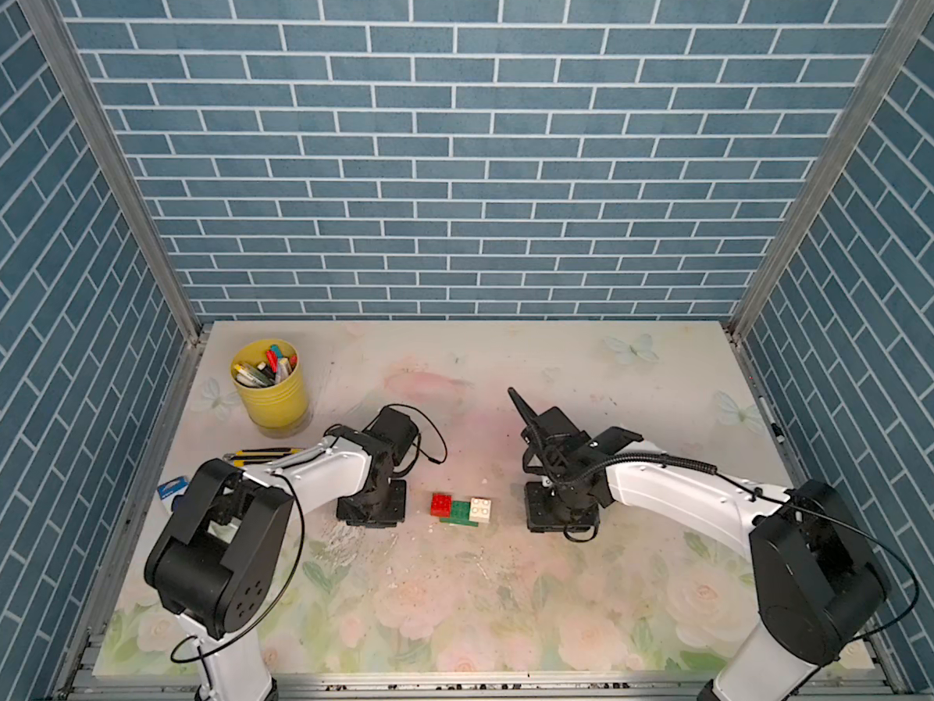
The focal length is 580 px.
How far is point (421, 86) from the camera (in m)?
0.879
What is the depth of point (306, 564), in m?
0.902
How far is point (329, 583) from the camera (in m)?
0.886
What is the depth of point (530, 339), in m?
1.223
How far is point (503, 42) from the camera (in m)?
0.832
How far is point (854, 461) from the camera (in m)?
0.932
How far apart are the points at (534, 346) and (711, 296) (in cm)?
39.4
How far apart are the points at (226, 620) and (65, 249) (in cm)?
67.3
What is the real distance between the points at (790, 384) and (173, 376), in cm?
124.0
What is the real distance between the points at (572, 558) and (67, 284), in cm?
88.1
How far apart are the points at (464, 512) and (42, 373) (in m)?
0.648
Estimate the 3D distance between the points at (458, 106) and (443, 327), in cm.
46.8
